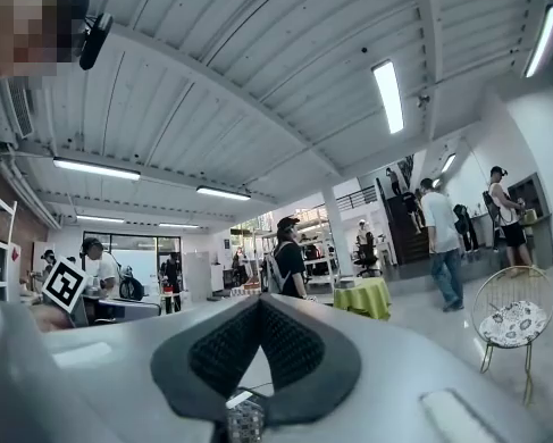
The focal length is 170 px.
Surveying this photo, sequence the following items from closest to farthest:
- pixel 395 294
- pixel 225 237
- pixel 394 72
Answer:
pixel 394 72 < pixel 395 294 < pixel 225 237

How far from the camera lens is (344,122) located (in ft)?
7.29

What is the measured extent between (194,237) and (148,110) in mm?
4218

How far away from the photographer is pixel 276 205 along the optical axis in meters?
4.50

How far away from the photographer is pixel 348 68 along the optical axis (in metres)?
1.38

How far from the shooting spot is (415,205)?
4.68 metres

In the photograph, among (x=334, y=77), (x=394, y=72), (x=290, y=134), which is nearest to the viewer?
(x=394, y=72)

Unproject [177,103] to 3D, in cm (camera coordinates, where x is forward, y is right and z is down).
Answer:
(141.4, -104.0, -125.5)

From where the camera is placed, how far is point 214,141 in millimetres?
2160

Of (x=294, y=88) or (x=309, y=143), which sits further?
(x=309, y=143)

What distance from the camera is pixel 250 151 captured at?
258.5 centimetres

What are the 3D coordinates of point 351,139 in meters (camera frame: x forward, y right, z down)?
(2.651, 1.306, -1.388)

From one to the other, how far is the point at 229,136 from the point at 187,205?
261.7 centimetres

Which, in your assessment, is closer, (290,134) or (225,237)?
(290,134)

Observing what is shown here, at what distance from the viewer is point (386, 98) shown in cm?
134.1

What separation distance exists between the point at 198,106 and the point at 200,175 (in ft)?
5.13

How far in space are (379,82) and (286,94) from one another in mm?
983

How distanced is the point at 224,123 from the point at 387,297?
2830 millimetres

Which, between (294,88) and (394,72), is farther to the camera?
(294,88)

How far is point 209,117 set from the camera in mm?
1743

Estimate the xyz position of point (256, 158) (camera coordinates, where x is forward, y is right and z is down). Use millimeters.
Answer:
(2797, -342, -1081)

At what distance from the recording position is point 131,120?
54.56 inches

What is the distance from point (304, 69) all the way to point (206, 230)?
4883mm
